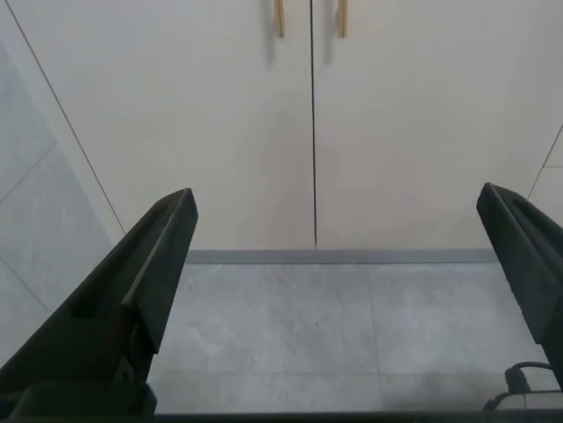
Input: What depth would a depth sensor at the camera report for pixel <319, 403>? Answer in a sentence.
Output: The depth is 735 millimeters.
Input: Tell me how far into the scene pixel <20, 333> sits, measured from the camera. Answer in a sentence.
Output: The depth is 605 millimeters.
Input: Please give distance of pixel <514, 149> from pixel <319, 403>. Tell me briefly.
Output: Somewhere around 593 millimeters.
Input: Less than 1200 millimeters from the camera: is that where pixel <114, 89> is? (Y/N)
Output: Y
